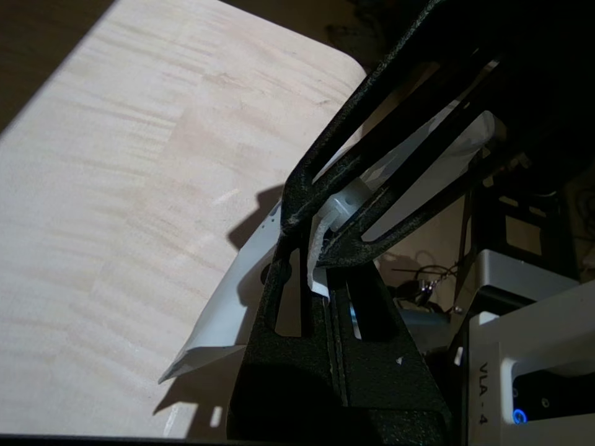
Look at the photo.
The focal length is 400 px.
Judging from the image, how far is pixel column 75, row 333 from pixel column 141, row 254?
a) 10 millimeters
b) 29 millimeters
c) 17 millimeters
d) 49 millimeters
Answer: d
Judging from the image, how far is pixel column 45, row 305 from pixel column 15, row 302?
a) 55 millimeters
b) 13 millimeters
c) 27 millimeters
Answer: b
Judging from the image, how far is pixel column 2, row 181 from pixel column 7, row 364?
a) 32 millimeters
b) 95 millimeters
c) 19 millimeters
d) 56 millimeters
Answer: b
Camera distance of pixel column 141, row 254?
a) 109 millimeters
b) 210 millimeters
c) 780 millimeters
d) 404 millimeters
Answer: b
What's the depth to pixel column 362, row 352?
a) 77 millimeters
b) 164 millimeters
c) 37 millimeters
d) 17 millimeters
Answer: a
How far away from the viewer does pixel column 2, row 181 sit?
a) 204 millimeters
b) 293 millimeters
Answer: a
